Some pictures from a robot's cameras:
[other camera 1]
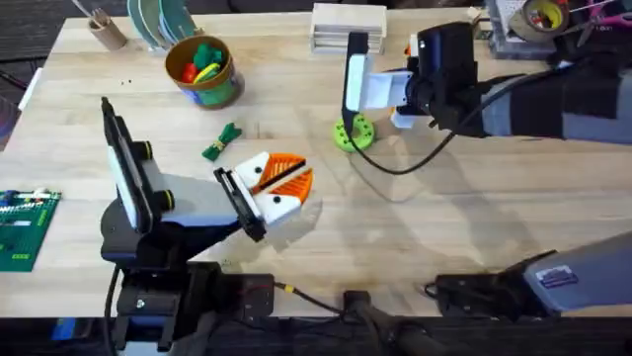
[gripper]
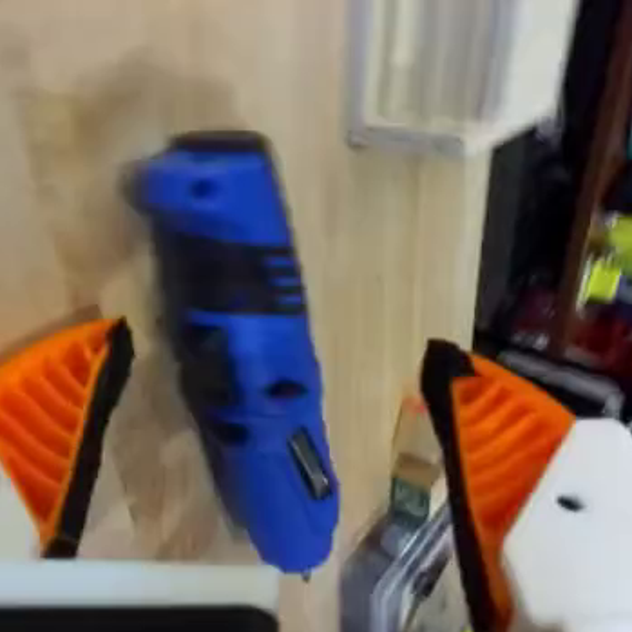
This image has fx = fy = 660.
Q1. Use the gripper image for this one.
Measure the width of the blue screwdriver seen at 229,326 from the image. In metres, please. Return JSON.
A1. {"result_m": 0.047}

